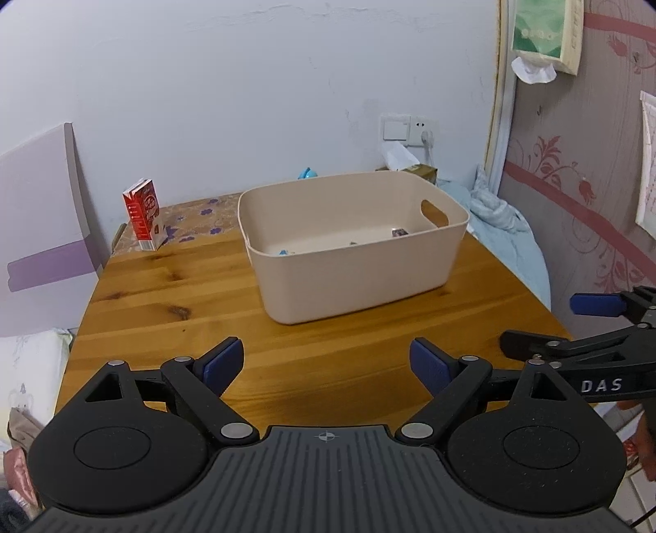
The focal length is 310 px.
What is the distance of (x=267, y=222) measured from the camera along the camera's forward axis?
0.490 meters

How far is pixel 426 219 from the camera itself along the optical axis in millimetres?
494

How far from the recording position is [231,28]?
1.625 ft

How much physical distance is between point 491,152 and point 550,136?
23.7 cm

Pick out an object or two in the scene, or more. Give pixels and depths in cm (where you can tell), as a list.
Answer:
- beige plastic bin [361,279]: 36.4 cm
- wooden table [171,312]: 40.6 cm
- red carton [143,215]: 48.7 cm
- leaning purple-and-white board [40,238]

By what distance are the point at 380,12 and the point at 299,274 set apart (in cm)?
68.6

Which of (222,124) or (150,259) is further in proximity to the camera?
(222,124)

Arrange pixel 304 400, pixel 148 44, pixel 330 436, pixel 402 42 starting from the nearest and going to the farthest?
pixel 330 436 → pixel 304 400 → pixel 148 44 → pixel 402 42

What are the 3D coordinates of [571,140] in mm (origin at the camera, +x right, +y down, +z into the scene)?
(631, -333, 547)

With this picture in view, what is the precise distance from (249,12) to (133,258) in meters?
0.589

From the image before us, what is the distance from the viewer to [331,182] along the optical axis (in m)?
0.494

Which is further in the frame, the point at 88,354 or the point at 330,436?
the point at 88,354

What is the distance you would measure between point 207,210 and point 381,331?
49.7 cm

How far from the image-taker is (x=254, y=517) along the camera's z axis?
3.7 centimetres

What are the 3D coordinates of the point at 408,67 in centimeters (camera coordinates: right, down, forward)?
(21.0, -52.2, 64.6)

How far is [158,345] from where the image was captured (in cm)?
35.7

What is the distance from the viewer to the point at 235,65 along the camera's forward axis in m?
0.554

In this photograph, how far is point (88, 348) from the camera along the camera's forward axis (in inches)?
13.37
